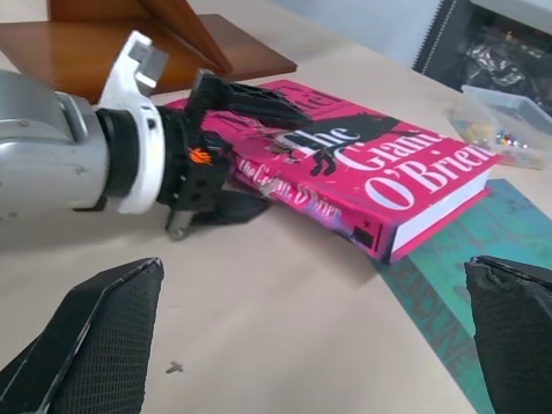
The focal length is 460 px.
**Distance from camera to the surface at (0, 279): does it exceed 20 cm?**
Yes.

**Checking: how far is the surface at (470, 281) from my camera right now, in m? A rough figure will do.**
0.10 m.

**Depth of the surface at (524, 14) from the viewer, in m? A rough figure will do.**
0.75 m.

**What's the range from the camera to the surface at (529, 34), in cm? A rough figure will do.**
87 cm.

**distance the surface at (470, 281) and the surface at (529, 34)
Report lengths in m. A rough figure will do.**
0.94 m.

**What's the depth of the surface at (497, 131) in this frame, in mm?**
522 mm.

